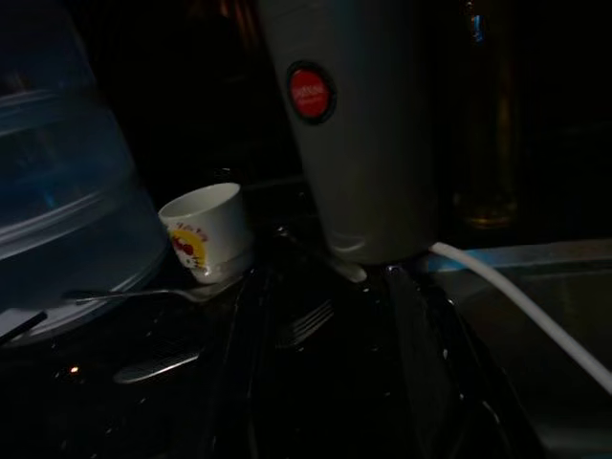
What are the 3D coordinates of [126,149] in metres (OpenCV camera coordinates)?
(-0.212, -0.089, 0.450)

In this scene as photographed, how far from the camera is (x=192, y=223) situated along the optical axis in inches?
14.24

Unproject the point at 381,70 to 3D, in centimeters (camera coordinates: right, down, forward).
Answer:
(5.0, -11.1, 27.7)

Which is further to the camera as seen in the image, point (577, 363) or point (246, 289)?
point (577, 363)

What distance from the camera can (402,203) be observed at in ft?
1.072

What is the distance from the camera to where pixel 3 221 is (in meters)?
0.347

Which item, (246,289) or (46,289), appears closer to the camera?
(246,289)

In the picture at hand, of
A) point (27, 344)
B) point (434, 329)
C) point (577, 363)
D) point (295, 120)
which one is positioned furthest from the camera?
point (27, 344)

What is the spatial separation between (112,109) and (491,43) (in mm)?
391

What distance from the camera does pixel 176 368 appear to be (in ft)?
0.971

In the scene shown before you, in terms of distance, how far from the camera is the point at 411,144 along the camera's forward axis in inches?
12.21

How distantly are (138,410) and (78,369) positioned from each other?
0.322ft

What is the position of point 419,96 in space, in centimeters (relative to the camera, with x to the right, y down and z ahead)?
(8.4, -10.1, 30.2)

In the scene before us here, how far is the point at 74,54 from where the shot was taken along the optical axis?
0.397m

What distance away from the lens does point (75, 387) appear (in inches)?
12.16

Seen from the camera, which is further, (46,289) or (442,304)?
(46,289)

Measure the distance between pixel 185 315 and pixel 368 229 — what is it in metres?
0.187

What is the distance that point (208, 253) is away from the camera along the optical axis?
37.6 cm

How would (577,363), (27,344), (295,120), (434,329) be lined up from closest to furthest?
(434,329)
(577,363)
(295,120)
(27,344)

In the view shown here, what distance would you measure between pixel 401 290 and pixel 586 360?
0.779 ft

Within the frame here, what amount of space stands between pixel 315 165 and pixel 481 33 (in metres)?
0.160

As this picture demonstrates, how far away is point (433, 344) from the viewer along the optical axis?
7.6 centimetres
